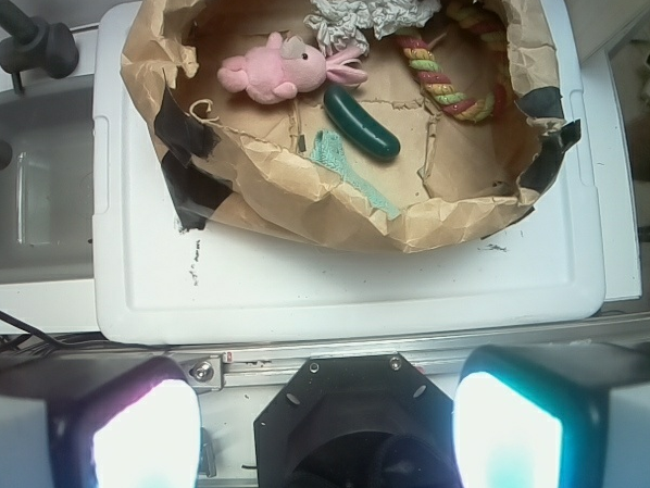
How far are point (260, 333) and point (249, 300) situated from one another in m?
0.027

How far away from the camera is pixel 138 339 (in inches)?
10.95

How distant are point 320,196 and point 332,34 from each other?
6.41 inches

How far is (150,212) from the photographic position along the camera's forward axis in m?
0.284

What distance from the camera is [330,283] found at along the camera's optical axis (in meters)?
0.283

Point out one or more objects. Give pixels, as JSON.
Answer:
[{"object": "paper wall", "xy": [308, 209]}]

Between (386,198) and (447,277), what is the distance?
8.0cm

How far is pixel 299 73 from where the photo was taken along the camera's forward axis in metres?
0.264

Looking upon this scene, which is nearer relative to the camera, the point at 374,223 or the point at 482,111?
the point at 374,223

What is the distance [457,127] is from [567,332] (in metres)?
0.189

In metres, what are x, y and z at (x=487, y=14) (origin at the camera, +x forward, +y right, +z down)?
(0.264, 0.123, -0.173)

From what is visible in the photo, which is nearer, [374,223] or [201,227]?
[374,223]

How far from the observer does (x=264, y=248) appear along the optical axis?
0.933 feet

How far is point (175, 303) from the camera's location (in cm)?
28.0

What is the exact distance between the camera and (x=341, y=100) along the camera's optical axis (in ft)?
0.901

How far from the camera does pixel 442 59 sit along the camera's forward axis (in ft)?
0.933

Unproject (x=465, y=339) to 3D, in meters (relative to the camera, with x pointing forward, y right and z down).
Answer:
(0.284, 0.112, 0.076)
